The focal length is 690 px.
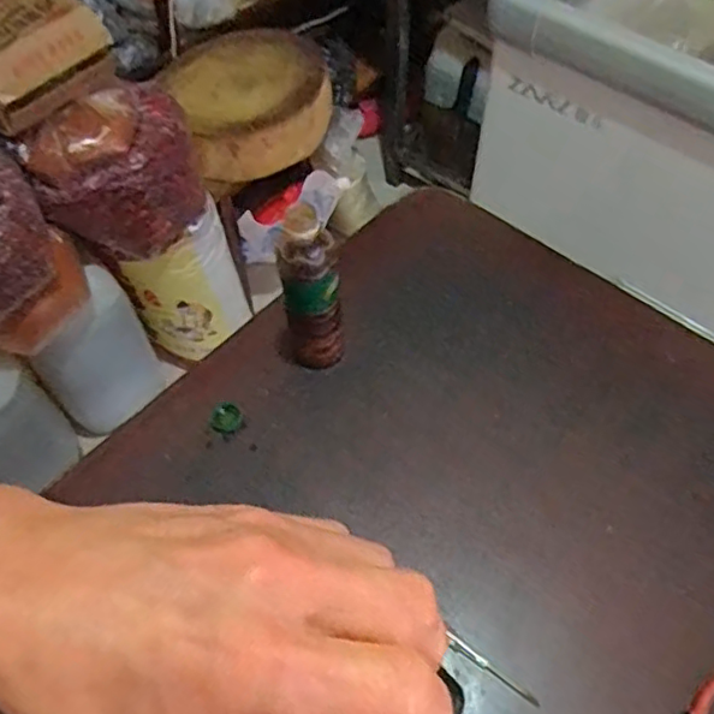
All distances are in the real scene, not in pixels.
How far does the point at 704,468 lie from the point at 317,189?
3.701 ft

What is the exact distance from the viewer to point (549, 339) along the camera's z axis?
0.806 meters

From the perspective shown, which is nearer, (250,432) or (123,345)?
(250,432)

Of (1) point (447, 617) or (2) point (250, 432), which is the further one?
(2) point (250, 432)

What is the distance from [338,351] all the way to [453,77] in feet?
4.043

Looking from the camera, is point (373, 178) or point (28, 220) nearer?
point (28, 220)

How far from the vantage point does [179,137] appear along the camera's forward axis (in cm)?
119.0

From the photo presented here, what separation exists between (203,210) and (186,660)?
117.8 cm

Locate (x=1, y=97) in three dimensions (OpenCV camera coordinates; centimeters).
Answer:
(-53.7, -39.2, 104.1)

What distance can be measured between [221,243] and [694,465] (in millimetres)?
973

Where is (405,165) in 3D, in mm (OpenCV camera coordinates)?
(148, -581, 2085)

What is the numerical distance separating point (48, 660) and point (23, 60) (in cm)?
109.3

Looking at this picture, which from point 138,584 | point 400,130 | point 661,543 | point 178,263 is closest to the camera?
point 138,584

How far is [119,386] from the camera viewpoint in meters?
1.521

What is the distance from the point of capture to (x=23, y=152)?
1.112m

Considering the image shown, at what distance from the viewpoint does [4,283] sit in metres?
1.060

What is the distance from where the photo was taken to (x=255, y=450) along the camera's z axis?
2.422 ft

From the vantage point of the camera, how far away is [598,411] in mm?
747

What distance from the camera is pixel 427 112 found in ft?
6.091

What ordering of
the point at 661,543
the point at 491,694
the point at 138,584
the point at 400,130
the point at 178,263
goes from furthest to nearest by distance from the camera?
the point at 400,130 → the point at 178,263 → the point at 661,543 → the point at 491,694 → the point at 138,584

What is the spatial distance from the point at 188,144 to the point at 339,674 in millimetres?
1170

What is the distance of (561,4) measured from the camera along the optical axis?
1.176m

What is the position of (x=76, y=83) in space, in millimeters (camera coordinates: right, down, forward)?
(-470, -458, 1152)
